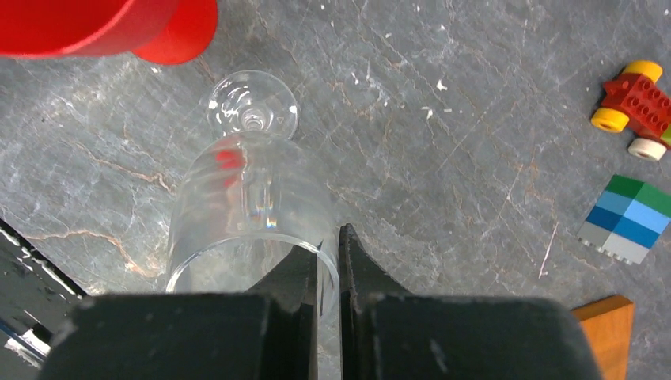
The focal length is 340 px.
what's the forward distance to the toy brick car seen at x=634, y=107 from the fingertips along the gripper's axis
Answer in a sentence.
Moving straight along its axis, the tool tip reaches the level of the toy brick car seen at x=634, y=107 after 0.172 metres.
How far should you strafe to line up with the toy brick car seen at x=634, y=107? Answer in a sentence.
Compared with the fingertips, the toy brick car seen at x=634, y=107 sits off to the side by 0.274 metres to the right.
